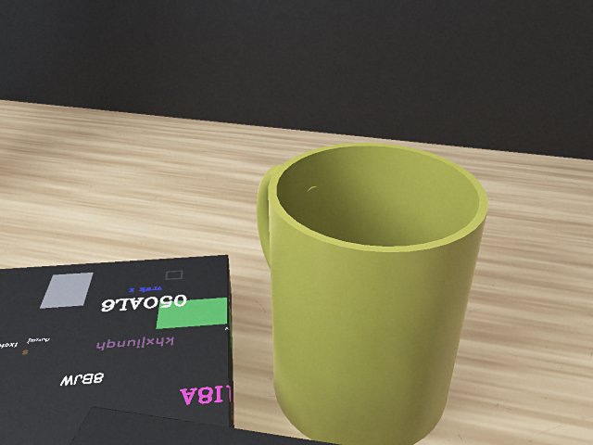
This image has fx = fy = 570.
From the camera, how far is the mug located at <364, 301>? roughly 18.5 cm
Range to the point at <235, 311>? roughly 30.0 cm
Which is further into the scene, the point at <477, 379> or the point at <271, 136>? the point at <271, 136>
